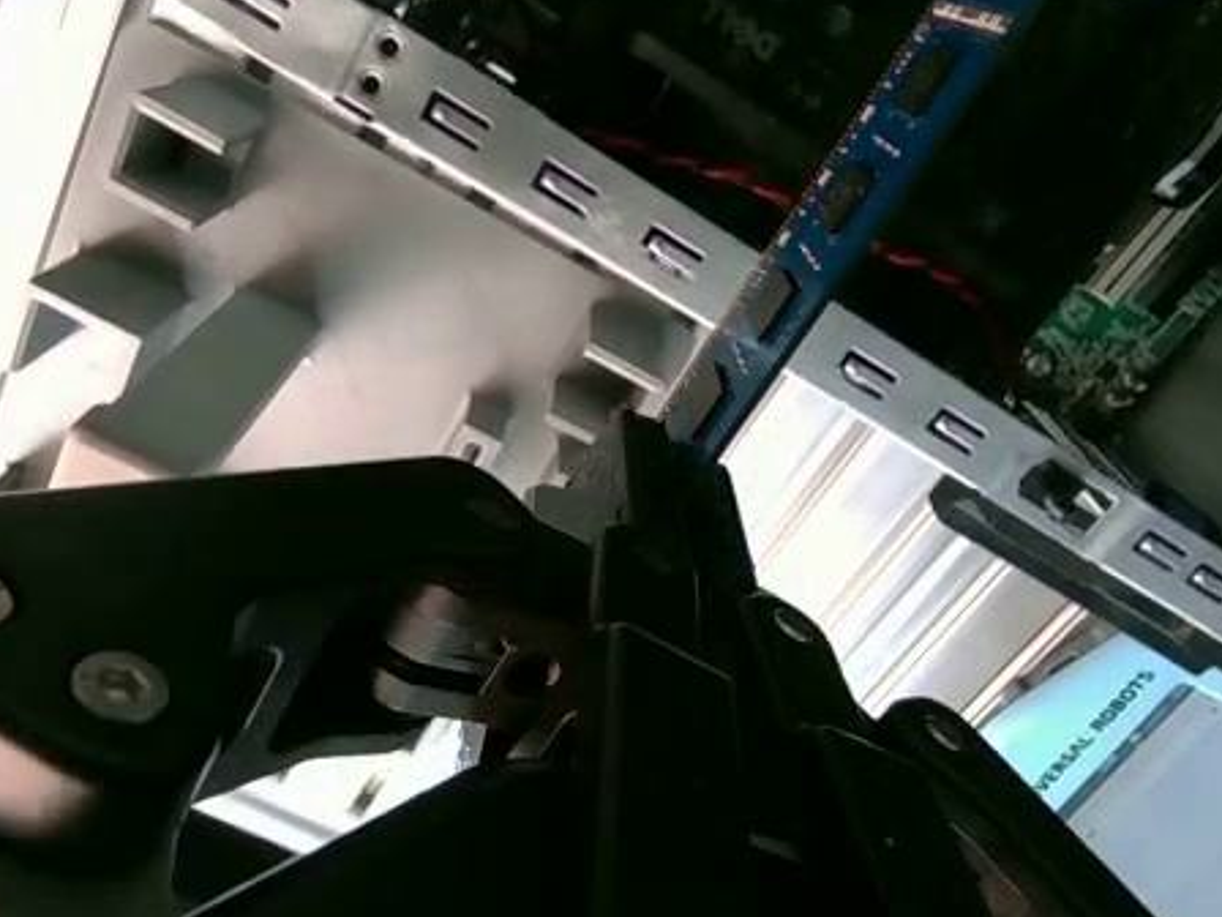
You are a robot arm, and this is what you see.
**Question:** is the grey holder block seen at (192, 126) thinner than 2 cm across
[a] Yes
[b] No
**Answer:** b

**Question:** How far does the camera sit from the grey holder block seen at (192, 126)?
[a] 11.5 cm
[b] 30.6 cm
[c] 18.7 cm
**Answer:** b

